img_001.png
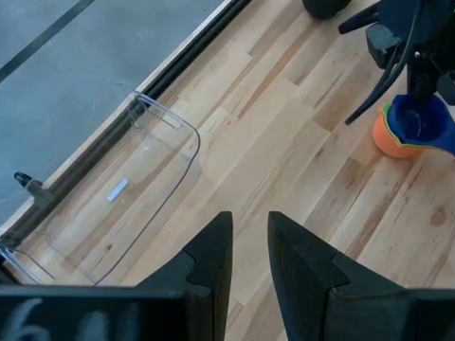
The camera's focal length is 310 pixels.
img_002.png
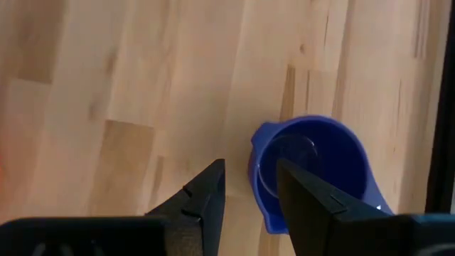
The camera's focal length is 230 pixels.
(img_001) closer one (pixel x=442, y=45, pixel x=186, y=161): pixel x=442, y=45
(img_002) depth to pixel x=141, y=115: 7.0 inches
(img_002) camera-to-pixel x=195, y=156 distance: 7.2 inches
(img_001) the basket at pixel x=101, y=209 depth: 18.5 inches
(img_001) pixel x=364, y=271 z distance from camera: 2.6 inches
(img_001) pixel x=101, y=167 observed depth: 19.4 inches
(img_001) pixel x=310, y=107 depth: 20.5 inches
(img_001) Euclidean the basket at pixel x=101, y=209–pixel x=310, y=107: 14.8 inches
